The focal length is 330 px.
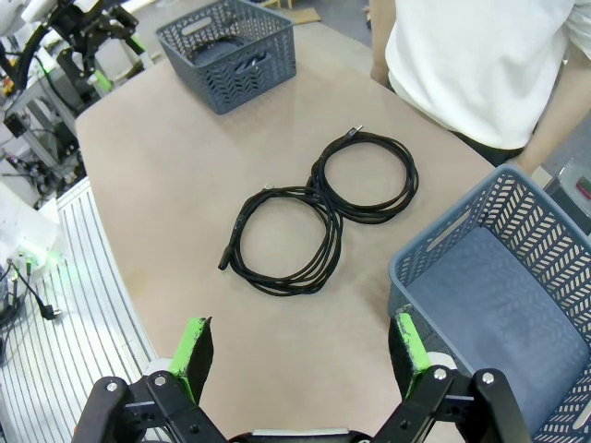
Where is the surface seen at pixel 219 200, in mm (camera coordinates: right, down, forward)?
(-123, -45, 531)

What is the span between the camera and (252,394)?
37.7cm

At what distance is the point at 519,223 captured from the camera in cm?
37.2

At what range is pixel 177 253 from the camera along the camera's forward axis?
1.618ft

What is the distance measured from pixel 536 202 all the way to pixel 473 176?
16.8cm

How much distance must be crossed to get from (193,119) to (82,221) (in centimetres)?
40.9

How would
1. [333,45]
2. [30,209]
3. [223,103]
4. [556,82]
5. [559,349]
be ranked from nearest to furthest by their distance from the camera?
1. [559,349]
2. [556,82]
3. [223,103]
4. [30,209]
5. [333,45]

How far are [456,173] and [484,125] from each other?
0.370ft

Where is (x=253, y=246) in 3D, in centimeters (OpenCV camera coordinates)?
(-6.1, 2.6, 48.1)

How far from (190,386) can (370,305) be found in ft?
1.121

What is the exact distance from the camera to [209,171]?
567 millimetres

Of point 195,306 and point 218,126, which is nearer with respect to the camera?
point 195,306

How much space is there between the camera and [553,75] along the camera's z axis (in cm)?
37.5

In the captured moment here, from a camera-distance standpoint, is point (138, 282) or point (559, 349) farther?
point (138, 282)

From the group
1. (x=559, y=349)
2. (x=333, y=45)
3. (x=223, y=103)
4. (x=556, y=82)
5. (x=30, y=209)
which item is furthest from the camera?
(x=333, y=45)

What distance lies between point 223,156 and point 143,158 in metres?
0.180

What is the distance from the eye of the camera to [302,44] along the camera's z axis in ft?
2.434

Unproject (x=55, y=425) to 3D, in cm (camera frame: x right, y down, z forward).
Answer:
(-51.5, 42.3, 49.0)

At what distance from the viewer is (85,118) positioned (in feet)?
2.431

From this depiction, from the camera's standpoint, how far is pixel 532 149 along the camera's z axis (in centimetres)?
49.4

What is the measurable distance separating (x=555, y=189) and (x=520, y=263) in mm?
901

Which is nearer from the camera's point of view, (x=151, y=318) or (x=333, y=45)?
(x=151, y=318)

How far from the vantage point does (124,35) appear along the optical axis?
1.399 feet
